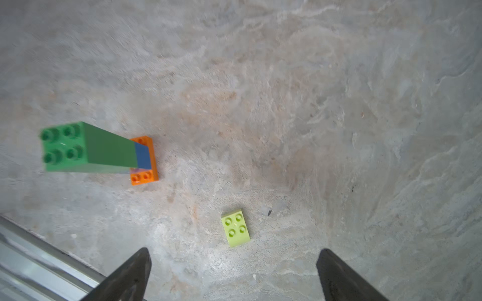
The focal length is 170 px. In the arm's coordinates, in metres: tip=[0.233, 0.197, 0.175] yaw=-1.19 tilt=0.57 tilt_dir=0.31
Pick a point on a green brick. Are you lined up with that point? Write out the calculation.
Green brick: pixel (81, 148)
Where the gripper would land: (230, 205)
Error right in the image ≈ -0.119 m
Error up in the image ≈ 0.060 m
Image right, in the arm's axes = (cos(yaw), sin(yaw)) = (cos(-1.19), sin(-1.19)) = (0.372, -0.928)
Image up, in the arm's axes = (-sin(yaw), cos(yaw)) = (0.928, 0.372)
Move = error right × image right + error up × image up = -0.119 × (0.372, -0.928) + 0.060 × (0.928, 0.372) = (0.011, 0.133) m
Goal = tip + move = (0.233, 0.197) + (0.011, 0.133) = (0.244, 0.330) m
Length of the move = √(0.011² + 0.133²) = 0.133 m
Lined up (within 0.02 m)? 0.133 ≥ 0.02, so no
